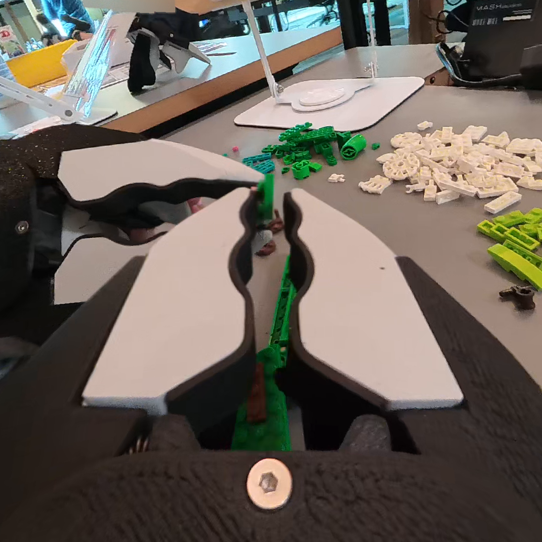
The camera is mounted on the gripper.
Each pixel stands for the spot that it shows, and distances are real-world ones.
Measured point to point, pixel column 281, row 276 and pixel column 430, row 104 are 11.5 inches apart.
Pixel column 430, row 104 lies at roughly 15.8 inches from the camera.
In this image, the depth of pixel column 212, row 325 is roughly 3.1 inches.
